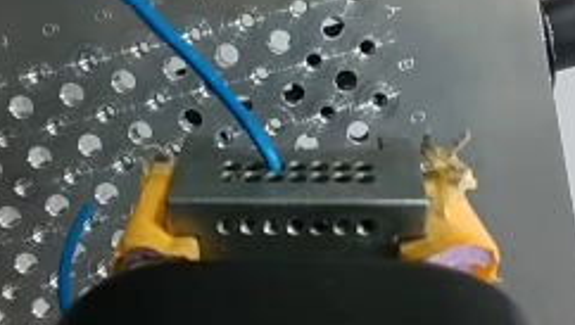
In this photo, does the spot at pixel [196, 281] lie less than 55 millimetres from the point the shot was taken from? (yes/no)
no

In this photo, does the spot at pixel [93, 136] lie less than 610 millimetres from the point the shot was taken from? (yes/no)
yes

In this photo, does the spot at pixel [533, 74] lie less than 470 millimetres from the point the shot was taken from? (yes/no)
yes

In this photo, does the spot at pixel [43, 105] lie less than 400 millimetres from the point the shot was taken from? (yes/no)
yes

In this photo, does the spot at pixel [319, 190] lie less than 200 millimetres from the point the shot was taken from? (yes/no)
yes

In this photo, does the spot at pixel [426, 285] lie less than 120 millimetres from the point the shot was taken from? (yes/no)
yes

